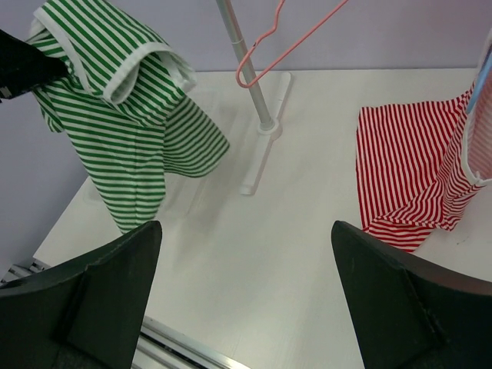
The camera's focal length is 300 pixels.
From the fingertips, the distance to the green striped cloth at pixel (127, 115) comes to 29.0 centimetres.
